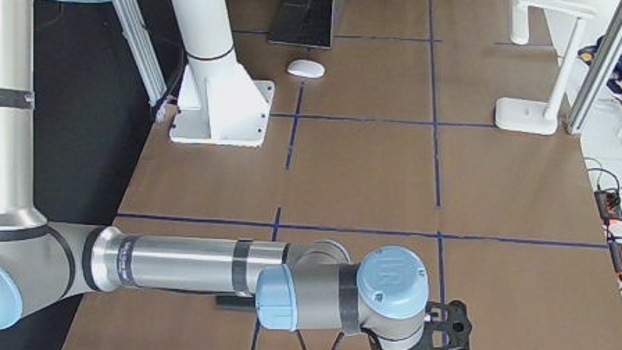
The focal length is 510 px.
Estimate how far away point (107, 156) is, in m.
1.417
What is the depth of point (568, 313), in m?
1.119
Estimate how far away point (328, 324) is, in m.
0.578
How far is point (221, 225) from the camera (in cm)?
125.1
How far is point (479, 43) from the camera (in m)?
1.699
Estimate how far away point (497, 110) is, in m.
1.484
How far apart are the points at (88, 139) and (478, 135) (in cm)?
103.2
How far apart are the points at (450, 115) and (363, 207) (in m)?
0.431
